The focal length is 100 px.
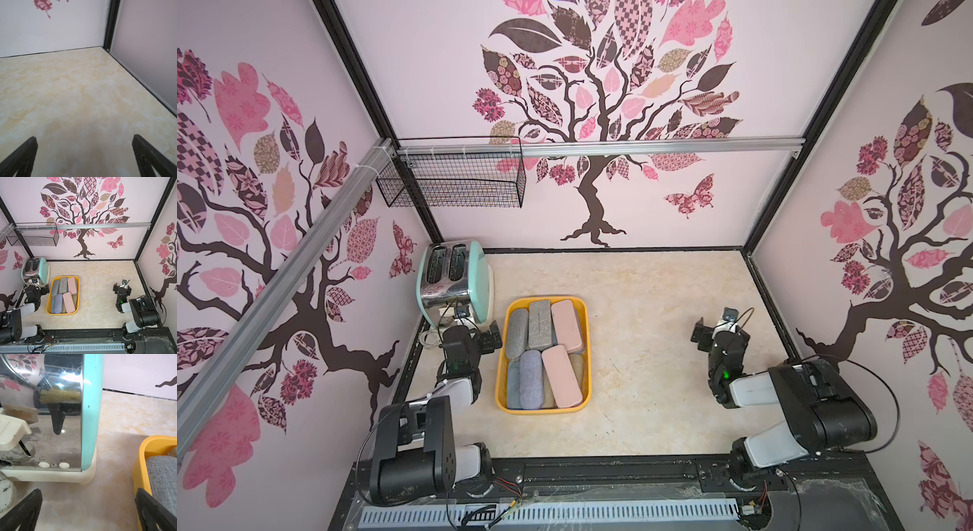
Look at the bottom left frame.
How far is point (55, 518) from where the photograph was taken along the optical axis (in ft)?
0.496

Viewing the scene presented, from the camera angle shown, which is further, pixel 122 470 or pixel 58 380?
pixel 122 470

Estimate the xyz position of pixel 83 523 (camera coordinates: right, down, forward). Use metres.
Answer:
(-0.008, 0.113, 0.152)

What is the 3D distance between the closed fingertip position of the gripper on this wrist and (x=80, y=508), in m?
0.083

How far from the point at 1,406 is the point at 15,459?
0.233 ft

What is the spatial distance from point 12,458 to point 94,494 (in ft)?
0.442

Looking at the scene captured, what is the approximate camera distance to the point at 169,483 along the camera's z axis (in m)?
0.122

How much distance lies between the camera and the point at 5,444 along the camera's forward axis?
66 mm

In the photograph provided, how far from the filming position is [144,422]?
0.298m

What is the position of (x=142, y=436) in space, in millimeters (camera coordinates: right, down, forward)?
(141, -16, 264)

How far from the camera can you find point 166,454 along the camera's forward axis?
0.588 ft

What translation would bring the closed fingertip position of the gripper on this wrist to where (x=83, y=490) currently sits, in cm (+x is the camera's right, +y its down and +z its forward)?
(-0.7, 3.1, 8.0)

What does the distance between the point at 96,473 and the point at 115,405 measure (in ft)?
0.786

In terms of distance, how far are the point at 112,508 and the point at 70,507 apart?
0.068 meters

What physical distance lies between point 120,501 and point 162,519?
11.8 cm

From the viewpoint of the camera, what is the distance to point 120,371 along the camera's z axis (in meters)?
0.381

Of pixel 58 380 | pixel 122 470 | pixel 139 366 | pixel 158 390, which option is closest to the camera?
pixel 58 380

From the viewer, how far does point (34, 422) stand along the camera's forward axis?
0.087m

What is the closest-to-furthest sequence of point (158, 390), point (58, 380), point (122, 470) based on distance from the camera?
point (58, 380), point (122, 470), point (158, 390)

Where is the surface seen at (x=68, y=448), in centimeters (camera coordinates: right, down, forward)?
(-2.3, 0.6, 11.1)

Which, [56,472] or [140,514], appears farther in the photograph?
[56,472]

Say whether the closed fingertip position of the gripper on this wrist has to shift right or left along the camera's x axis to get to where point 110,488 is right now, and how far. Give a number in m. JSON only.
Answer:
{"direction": "right", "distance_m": 0.041}

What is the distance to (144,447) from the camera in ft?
0.499

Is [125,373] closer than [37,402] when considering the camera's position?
No

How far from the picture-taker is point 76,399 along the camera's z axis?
76 millimetres

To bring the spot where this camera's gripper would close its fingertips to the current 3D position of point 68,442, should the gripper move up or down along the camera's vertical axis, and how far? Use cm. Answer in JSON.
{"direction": "up", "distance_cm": 4.7}

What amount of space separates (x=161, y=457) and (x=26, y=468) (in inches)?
7.79
